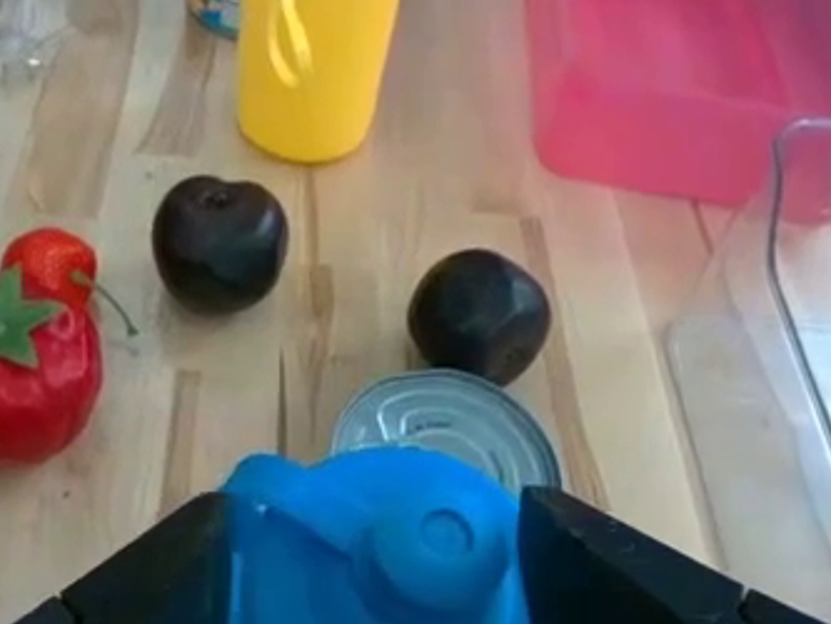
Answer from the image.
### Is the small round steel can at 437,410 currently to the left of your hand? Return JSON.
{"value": false}

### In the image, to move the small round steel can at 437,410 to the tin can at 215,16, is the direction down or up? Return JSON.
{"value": "up"}

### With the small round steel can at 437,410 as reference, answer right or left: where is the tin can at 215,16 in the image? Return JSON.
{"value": "left"}

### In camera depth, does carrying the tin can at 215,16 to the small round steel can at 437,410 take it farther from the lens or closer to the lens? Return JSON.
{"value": "closer"}

